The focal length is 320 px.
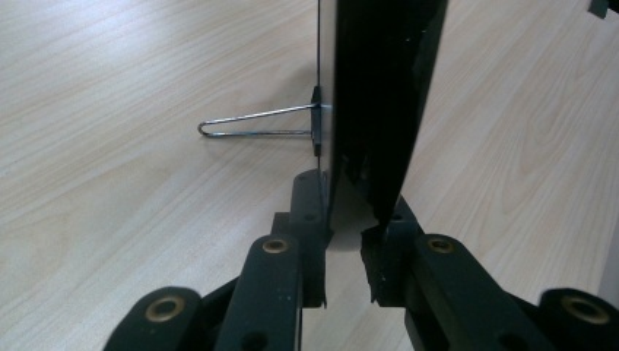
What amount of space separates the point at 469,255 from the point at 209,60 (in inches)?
8.37

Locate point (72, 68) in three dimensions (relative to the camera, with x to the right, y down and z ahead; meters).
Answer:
(-0.151, -0.068, 0.199)

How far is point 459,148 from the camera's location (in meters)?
0.232

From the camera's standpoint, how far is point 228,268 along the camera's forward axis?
16.2 centimetres

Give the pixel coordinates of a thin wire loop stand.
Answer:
(254,123)

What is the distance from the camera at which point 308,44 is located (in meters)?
0.252

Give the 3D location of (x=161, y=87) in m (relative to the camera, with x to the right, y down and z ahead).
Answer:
(-0.097, -0.058, 0.206)

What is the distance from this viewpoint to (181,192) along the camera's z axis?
176 mm

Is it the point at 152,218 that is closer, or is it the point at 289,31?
the point at 152,218

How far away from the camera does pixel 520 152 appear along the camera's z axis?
242 mm

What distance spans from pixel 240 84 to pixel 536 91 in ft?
0.853

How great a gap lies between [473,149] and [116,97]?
247 millimetres

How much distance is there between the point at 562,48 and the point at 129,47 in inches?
15.89

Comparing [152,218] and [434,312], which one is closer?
[434,312]

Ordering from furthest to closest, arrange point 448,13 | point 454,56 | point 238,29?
point 448,13 → point 454,56 → point 238,29

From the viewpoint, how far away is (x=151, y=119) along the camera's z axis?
19.3 cm

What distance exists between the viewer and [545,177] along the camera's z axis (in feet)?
0.770

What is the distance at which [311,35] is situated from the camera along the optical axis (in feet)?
0.846
